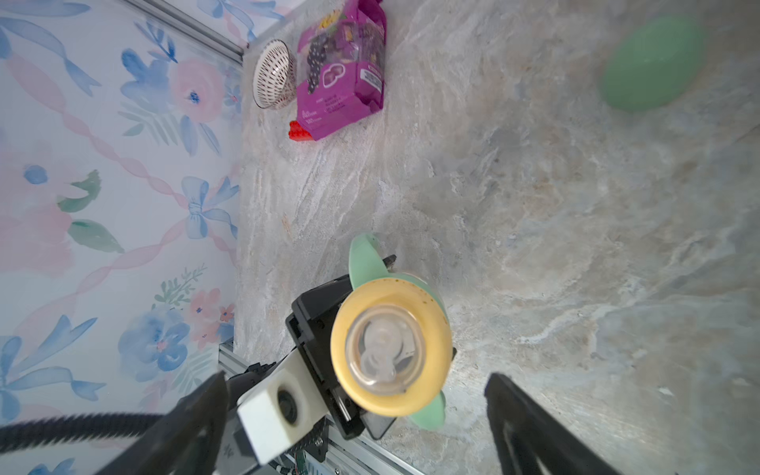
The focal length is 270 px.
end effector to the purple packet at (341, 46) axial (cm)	38.5
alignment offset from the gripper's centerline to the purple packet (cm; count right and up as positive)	-3.4, +14.5
